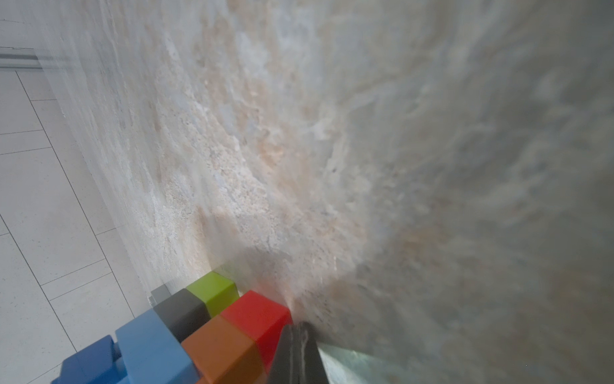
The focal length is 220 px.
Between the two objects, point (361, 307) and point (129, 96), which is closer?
point (361, 307)

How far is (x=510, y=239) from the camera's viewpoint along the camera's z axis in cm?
4.2

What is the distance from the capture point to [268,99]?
69mm

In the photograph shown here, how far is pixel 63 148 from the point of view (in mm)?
535

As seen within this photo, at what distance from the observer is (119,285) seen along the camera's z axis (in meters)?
0.57

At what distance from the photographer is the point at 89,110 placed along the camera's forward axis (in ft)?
0.89

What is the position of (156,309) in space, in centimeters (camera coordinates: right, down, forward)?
(-8.3, 6.0, 11.6)

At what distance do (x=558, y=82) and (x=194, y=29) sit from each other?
9.9 cm

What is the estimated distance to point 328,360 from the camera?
9.2 cm

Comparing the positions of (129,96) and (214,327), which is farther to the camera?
(129,96)

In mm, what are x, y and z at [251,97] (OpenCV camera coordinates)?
(-18, -29, 74)

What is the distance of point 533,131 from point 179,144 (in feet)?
0.45

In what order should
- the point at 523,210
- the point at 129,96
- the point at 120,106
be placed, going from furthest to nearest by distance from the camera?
1. the point at 120,106
2. the point at 129,96
3. the point at 523,210

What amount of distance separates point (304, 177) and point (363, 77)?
30 millimetres

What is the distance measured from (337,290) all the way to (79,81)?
36.3 centimetres

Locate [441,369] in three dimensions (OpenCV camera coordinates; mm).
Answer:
(35, 43, 58)

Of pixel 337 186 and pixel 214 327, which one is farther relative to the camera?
pixel 214 327

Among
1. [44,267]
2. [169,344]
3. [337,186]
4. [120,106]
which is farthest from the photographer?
[44,267]

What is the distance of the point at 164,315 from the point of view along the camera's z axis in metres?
0.11

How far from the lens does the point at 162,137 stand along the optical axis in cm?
13.6

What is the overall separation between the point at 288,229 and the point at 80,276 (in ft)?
2.45

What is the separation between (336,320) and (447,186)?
0.06m

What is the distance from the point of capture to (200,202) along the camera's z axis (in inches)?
5.07
